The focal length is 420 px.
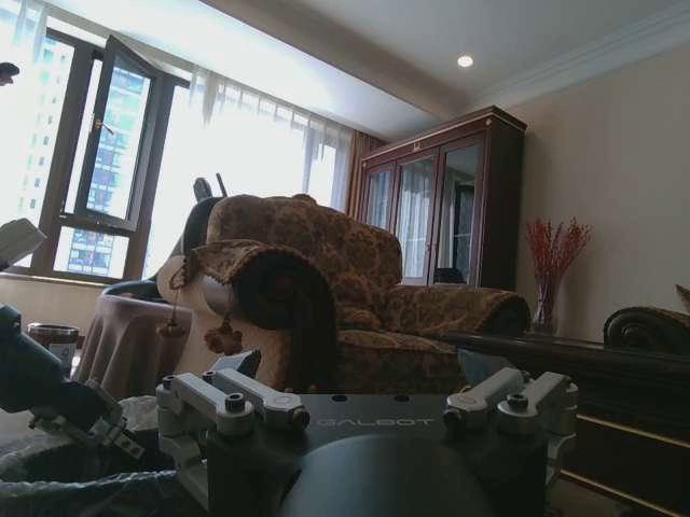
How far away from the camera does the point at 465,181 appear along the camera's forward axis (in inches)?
124.96

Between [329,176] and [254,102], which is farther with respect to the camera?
[329,176]

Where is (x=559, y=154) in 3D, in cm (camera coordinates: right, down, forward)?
(156.7, -76.9, 297.9)

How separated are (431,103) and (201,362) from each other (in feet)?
10.182

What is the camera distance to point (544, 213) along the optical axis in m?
2.993

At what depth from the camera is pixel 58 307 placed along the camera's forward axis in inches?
122.39

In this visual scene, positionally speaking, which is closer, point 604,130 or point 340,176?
point 604,130

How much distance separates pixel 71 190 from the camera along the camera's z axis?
3156mm

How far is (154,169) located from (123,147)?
28.2cm

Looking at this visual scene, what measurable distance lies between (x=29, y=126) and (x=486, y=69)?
3.438 meters

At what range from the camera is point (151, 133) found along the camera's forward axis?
135.09 inches

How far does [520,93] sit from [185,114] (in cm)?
272.9

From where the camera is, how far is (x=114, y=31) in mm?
3121

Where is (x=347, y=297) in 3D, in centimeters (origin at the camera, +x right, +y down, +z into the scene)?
(3.6, 14.7, 175.2)

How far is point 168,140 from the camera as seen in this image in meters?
3.548

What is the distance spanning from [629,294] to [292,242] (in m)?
2.055

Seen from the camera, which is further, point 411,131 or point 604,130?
point 411,131

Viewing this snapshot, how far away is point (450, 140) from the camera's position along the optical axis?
3299 mm

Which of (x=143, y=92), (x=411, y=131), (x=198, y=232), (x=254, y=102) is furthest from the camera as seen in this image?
(x=411, y=131)

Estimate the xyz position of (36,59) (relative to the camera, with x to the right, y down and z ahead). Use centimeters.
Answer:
(-213.2, -143.1, 294.6)

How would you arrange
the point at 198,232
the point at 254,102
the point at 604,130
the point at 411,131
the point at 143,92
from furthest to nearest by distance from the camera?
the point at 411,131 → the point at 254,102 → the point at 143,92 → the point at 604,130 → the point at 198,232

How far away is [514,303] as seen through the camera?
1.613 m

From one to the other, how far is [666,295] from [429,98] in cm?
236.6
